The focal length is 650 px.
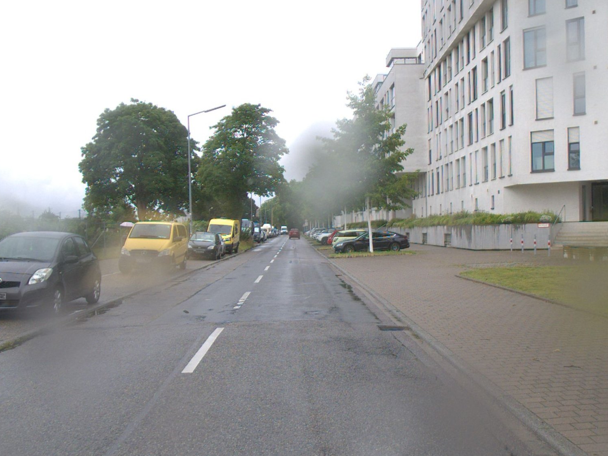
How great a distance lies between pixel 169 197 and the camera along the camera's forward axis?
7555 cm

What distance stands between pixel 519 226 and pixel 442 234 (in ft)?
32.5

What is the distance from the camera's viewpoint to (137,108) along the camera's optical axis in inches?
2917

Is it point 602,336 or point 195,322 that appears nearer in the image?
point 602,336

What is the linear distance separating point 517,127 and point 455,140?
14.8m

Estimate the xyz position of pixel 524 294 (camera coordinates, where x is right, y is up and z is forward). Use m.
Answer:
(4.47, -1.28, 13.15)

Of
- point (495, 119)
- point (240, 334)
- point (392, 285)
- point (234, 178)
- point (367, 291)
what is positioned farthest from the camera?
point (234, 178)

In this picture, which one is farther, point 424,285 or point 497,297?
point 424,285

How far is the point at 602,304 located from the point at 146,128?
65.4 meters

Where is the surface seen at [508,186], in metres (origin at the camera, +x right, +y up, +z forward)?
(12.95, 2.49, 41.21)

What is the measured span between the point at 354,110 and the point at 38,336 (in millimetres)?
29868

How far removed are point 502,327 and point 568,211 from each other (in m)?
32.4

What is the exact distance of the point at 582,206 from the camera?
128ft

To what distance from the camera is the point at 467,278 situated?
17.3m

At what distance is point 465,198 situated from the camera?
50603mm

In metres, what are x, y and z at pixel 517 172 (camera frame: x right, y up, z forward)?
(12.76, 3.16, 38.89)

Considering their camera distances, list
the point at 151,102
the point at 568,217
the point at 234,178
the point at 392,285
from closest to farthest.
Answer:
the point at 392,285 → the point at 568,217 → the point at 234,178 → the point at 151,102

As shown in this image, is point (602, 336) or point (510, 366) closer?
point (510, 366)

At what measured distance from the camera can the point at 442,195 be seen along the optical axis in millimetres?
58185

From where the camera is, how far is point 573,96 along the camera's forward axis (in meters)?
36.9

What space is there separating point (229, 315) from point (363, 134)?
2719 cm

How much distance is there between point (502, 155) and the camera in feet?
137

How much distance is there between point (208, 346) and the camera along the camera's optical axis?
825 centimetres
